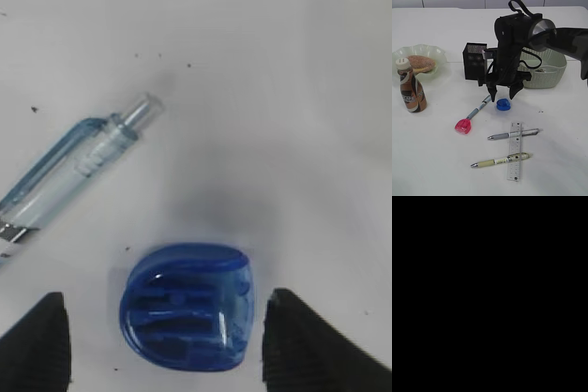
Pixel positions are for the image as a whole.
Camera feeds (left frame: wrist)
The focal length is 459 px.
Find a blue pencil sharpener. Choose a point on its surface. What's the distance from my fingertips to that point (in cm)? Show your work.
Where the fingertips would meet: at (163, 303), depth: about 12.1 cm
Blue pencil sharpener: at (186, 308), depth: about 13.8 cm
Ahead = object depth - fingertip depth = 13.8 - 12.1 = 1.7 cm
Right of the fingertips: about 0.7 cm
Down from the fingertips: about 0.5 cm
Total distance = sqrt(ahead^2 + right^2 + down^2) = sqrt(1.7^2 + 0.7^2 + 0.5^2) = 1.9 cm
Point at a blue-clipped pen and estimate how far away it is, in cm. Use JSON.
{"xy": [26, 216], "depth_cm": 14.2}
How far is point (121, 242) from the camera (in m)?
0.151
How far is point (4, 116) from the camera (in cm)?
14.4
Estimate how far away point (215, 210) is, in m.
0.148
